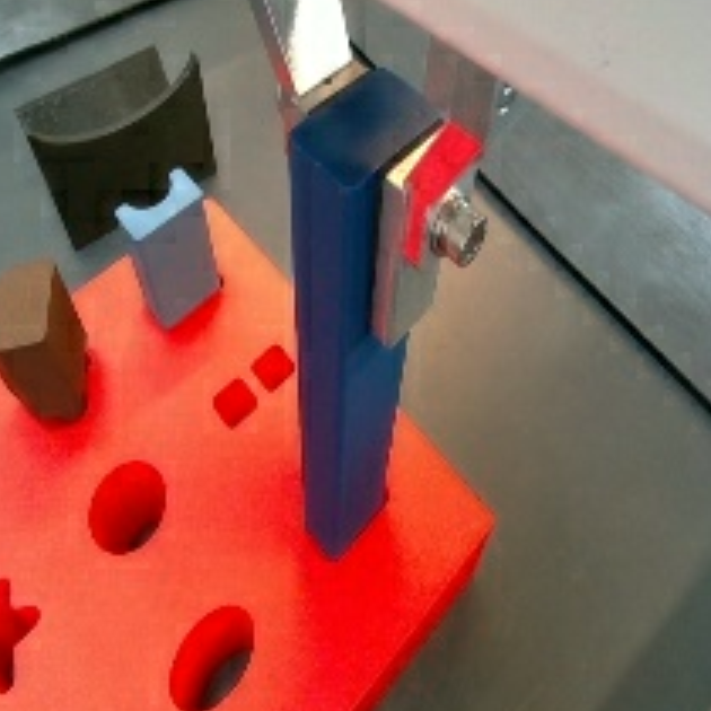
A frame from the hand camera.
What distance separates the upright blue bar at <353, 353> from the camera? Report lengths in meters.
0.148 meters
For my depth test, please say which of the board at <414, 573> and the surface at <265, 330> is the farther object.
the surface at <265, 330>
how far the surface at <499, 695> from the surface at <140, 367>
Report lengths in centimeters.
21.8 centimeters
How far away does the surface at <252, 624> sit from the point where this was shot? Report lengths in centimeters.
22.2 centimeters
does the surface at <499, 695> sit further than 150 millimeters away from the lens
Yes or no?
yes
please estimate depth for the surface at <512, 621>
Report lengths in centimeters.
26.7 centimeters
